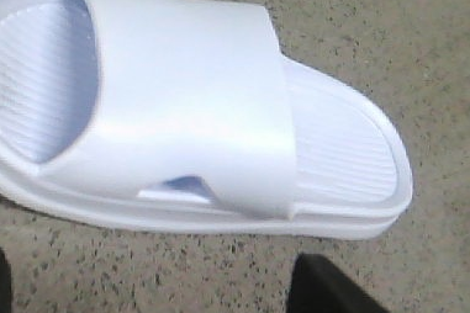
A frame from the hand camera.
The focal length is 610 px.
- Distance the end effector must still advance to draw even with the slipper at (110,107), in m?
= 0.094
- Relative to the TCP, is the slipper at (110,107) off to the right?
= No
